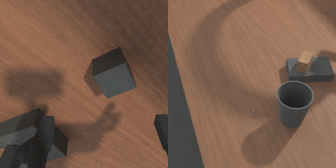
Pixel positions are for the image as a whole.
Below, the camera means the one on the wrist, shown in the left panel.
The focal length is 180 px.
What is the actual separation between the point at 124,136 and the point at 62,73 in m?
0.15

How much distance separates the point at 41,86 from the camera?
21.2cm

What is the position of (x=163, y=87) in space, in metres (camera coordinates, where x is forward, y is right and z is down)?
(0.210, 0.098, 0.005)

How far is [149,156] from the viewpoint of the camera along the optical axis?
0.31 m

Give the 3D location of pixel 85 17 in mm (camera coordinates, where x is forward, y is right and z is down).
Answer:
(161, 1, -61)

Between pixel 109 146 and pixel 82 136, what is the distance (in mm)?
51

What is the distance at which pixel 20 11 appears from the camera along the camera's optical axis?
15.9 cm

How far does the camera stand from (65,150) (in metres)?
0.26

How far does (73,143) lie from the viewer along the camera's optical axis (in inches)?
11.26

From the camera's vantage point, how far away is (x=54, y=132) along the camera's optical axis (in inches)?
9.76

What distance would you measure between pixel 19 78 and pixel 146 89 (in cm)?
15.1

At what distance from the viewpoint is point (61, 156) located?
25.3 centimetres

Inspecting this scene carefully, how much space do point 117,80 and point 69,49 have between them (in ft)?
0.20

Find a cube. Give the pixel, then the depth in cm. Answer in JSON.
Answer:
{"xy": [113, 73], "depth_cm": 16.0}

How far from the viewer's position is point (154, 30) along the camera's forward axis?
0.17m

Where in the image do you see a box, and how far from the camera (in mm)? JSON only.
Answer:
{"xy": [20, 134], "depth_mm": 222}
